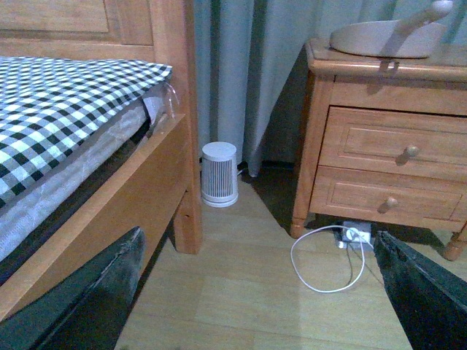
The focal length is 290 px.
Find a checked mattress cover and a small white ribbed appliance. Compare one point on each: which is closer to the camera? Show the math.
Checked mattress cover: at (58, 102), depth ≈ 30.2 cm
Small white ribbed appliance: at (220, 173), depth ≈ 92.6 cm
Compare the depths: 30.2 < 92.6
Answer: checked mattress cover
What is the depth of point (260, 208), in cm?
99.5
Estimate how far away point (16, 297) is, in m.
0.215
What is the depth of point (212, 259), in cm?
80.1
